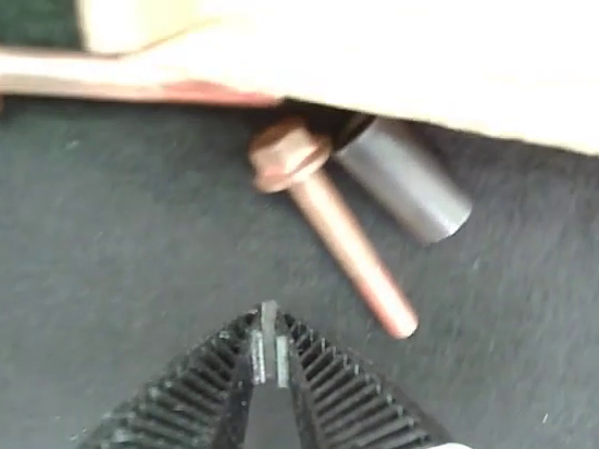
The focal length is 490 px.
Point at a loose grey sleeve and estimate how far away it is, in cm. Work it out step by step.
Location: (402, 195)
Opposite edges: (381, 205), (432, 154)
Apparent span = √((432 − 381)² + (205 − 154)²) = 72 px
Actual span ≈ 1.7 cm
Depth = focal length × actual span / apparent span = 490 × 1.7 / 72 = 11.6 cm
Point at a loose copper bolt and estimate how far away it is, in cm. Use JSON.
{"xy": [332, 244], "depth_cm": 12.7}
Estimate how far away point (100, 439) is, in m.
0.08
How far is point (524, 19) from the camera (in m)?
0.10
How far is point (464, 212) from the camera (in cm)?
12.1
